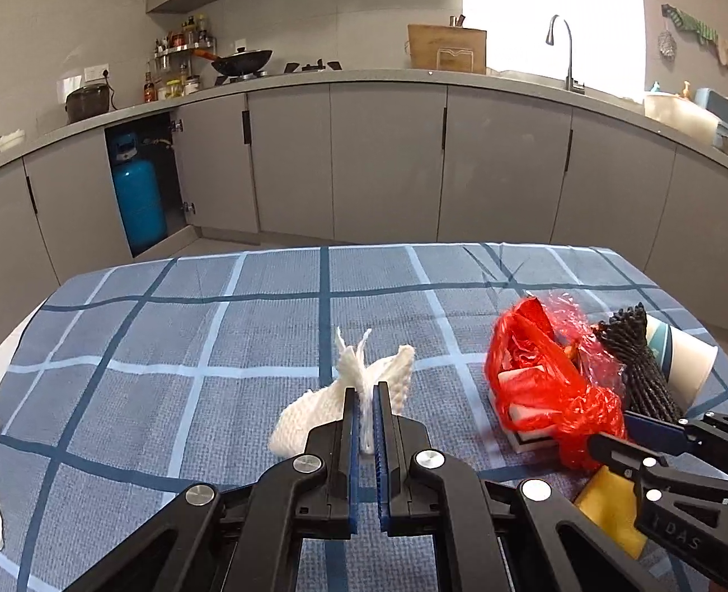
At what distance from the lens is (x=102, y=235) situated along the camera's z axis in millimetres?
1135

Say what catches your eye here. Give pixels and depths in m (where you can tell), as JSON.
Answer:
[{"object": "white foam net sleeve", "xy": [393, 375]}, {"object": "blue checked tablecloth", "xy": [169, 345], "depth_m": 0.277}, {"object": "blue gas cylinder", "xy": [139, 204], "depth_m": 1.375}]

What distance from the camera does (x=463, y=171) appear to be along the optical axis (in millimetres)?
1100

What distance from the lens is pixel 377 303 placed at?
13.05 inches

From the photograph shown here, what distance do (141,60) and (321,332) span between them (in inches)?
88.54

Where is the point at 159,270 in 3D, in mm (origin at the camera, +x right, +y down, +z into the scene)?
(-263, -35, 390)

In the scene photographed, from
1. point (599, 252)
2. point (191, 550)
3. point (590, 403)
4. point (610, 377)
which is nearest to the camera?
point (191, 550)

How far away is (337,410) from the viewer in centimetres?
15.4

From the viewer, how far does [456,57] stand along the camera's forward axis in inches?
47.50

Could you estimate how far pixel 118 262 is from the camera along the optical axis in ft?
4.092

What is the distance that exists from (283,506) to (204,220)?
1.810 meters

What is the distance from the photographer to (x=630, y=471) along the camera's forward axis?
11.8cm

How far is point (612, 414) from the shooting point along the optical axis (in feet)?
0.506

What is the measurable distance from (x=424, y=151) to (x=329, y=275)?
0.909 m

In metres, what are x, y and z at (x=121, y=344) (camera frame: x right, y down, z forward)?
(-0.234, 0.045, 0.271)

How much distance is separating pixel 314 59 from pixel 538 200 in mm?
1351

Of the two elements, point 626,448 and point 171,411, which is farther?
point 171,411

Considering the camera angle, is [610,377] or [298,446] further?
[610,377]
